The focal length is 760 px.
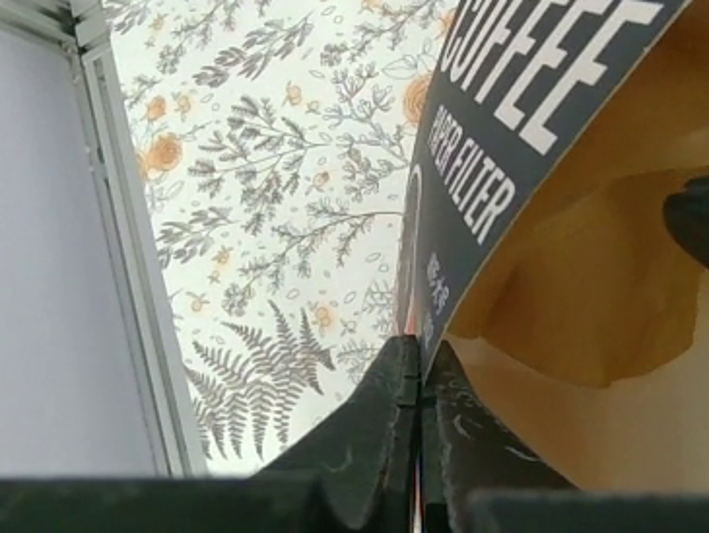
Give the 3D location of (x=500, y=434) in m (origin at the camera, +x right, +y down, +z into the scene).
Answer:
(0.018, 0.020, 0.090)

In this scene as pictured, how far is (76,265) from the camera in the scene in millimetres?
642

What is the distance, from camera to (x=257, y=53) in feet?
1.879

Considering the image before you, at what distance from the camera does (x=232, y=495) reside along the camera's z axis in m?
0.034

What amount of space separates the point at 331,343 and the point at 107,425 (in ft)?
0.687

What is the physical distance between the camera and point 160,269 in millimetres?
601

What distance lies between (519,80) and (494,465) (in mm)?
75

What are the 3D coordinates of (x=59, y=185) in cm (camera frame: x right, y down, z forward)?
(-24.4, -6.7, 65.3)

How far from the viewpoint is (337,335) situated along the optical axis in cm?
52.5

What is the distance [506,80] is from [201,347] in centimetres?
47.1

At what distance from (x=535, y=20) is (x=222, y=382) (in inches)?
18.32

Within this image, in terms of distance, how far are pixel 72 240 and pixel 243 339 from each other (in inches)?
7.48

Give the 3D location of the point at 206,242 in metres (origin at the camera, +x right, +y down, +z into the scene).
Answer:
(-0.109, -0.018, 0.581)

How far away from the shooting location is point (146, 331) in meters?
0.627

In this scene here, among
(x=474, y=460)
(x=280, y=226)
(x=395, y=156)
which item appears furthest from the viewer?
(x=280, y=226)

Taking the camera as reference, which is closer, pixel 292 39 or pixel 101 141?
pixel 292 39

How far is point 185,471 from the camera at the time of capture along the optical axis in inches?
23.50

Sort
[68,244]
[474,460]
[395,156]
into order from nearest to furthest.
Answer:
[474,460] → [395,156] → [68,244]

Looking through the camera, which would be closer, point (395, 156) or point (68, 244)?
point (395, 156)

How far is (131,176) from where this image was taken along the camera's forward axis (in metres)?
0.627

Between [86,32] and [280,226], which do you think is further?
[86,32]

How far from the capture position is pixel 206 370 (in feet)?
1.879

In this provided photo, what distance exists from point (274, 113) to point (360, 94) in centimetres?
7.0
